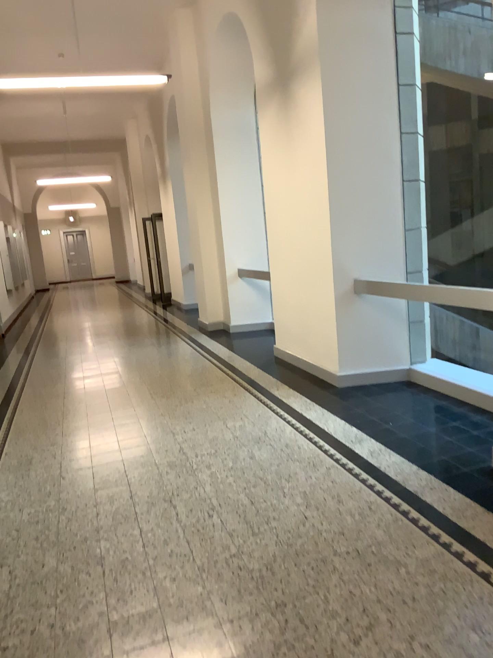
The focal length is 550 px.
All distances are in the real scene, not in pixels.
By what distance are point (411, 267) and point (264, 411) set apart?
1.80 metres

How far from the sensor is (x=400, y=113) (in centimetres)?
452

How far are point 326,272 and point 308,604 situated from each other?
3.11 metres

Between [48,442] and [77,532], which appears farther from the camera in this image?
[48,442]

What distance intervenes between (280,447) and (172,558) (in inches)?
52.3

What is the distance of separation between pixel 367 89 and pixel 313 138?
0.59 meters

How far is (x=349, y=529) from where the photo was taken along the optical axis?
262cm

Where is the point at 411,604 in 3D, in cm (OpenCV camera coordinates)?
(62, 105, 207)

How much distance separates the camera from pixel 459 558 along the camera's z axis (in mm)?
2342

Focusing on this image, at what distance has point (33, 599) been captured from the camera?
7.59ft

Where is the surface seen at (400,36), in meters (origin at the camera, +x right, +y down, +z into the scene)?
(1.24, -2.35, 4.43)

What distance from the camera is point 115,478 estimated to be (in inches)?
136

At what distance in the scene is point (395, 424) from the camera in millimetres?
3902

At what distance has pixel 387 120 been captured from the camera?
14.9 feet

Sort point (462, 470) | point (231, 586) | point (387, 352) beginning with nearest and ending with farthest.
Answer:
point (231, 586) → point (462, 470) → point (387, 352)

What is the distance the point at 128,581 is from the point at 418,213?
12.3ft

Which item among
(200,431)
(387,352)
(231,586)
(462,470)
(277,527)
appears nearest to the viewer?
(231,586)

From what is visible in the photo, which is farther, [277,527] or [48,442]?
[48,442]

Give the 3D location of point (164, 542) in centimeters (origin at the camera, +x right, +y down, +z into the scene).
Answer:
(-40, 104, 265)

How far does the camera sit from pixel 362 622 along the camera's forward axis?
200cm

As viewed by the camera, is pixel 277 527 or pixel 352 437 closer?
pixel 277 527

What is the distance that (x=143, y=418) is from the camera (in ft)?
14.9

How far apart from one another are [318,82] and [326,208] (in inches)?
40.5
